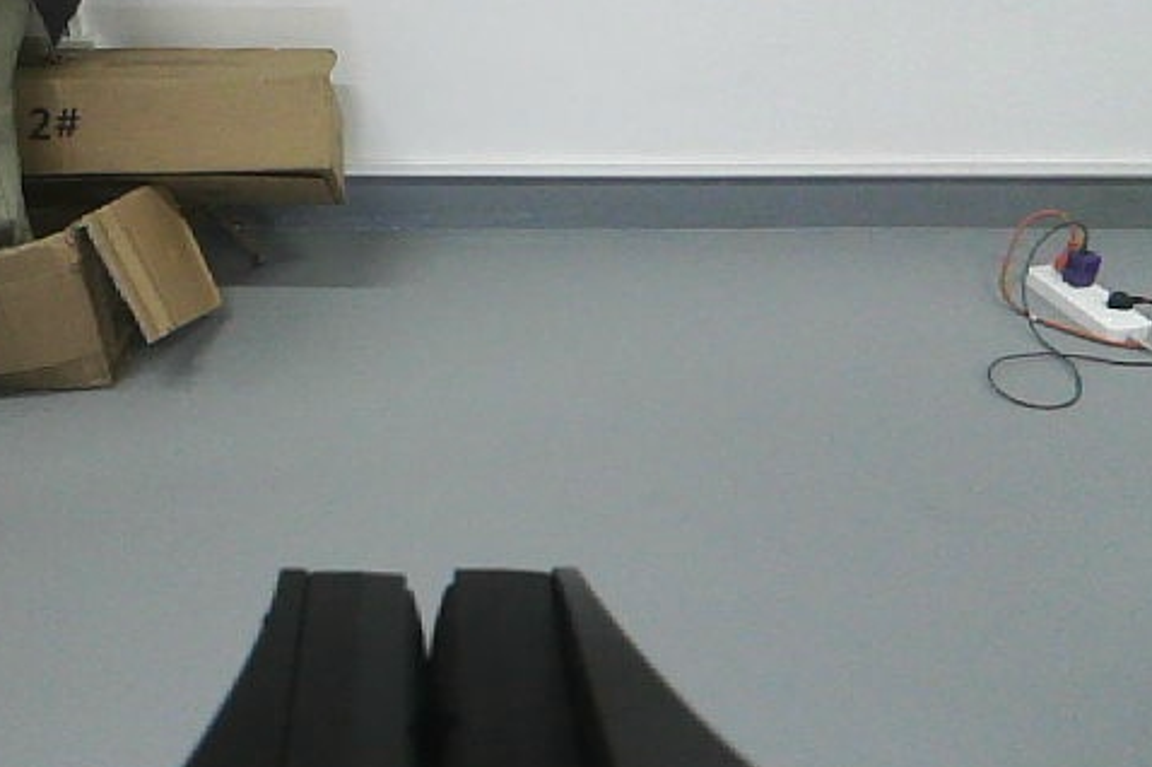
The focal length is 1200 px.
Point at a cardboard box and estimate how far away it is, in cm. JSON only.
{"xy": [232, 126], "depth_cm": 186.4}
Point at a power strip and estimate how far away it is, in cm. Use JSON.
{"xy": [1085, 305], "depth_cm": 192.3}
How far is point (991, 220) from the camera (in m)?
2.201
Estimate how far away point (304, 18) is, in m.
2.054
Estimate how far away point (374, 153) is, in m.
2.196
